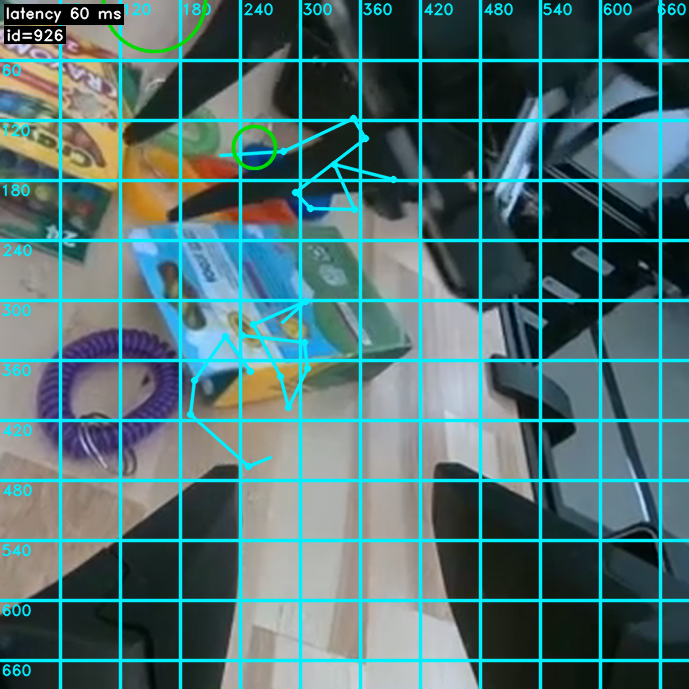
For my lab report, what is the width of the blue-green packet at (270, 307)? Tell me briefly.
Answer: Side to side, the width of the blue-green packet at (270, 307) is about 74 millimetres.
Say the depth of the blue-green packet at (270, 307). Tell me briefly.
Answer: From the viewpoint of this photo, the blue-green packet at (270, 307) is 261 millimetres away.
